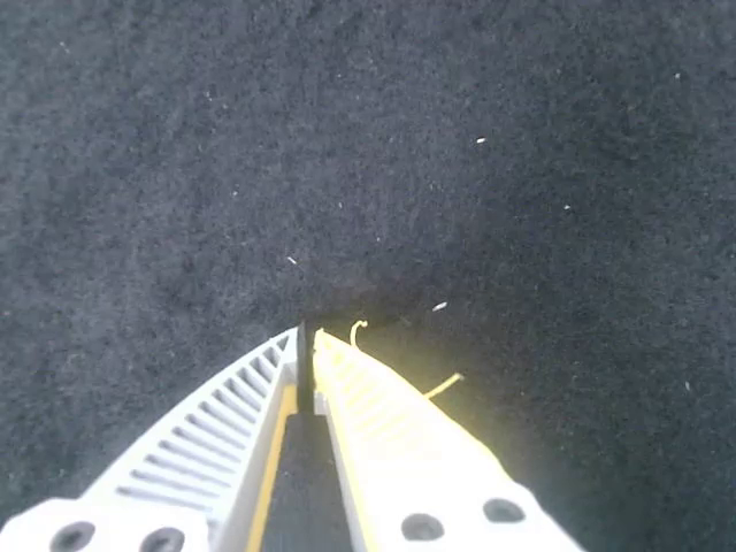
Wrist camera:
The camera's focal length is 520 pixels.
> What depth does the camera see the point at [144, 48] at?
roughly 13.9 centimetres
> Work out how far the point at [146, 237] is from the camera's viewpoint.
roughly 13.5 centimetres
> What's the camera's distance to the point at [175, 113]?
roughly 13.8 centimetres
> If I drew a straight line from the point at [146, 237] to the point at [315, 71], how long would it be?
roughly 6.2 centimetres
> Please report the distance between the lens and the point at [67, 301].
roughly 13.4 centimetres
> I'd like the distance from the camera to the point at [315, 71].
roughly 14.0 centimetres
> What's the distance from my viewpoint to the point at [381, 263]?
roughly 13.6 centimetres
> distance from camera to the point at [562, 337]?
roughly 13.6 centimetres
